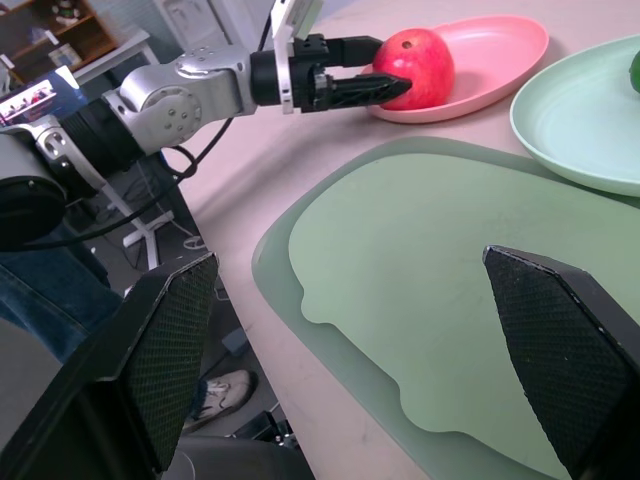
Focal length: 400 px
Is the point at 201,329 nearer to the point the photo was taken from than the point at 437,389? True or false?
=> True.
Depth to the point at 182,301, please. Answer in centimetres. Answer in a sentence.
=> The point at 182,301 sits about 7.8 cm away.
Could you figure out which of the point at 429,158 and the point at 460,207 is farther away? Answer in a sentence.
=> The point at 429,158 is the farther one.
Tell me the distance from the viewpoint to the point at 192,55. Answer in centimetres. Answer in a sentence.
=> It's roughly 34.6 cm from the lens.
